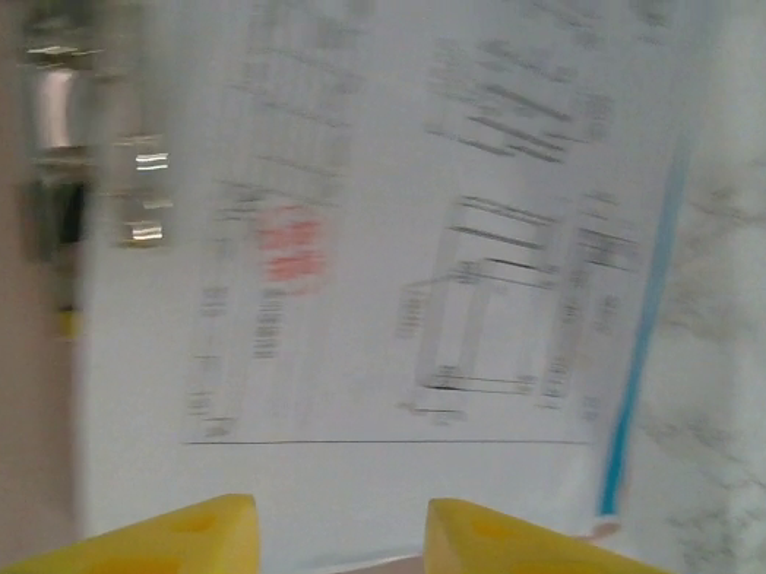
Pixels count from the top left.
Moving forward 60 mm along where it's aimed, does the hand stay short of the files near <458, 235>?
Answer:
yes
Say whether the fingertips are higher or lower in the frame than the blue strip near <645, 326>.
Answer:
In the frame, the fingertips appear lower than the blue strip near <645, 326>.
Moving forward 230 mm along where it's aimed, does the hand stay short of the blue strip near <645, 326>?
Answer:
no
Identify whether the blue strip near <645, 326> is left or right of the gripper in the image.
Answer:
Right for the blue strip near <645, 326>.
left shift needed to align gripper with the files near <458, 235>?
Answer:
no
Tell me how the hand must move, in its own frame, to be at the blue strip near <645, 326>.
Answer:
Move 127 mm to the right, 39 mm down and 150 mm forward.
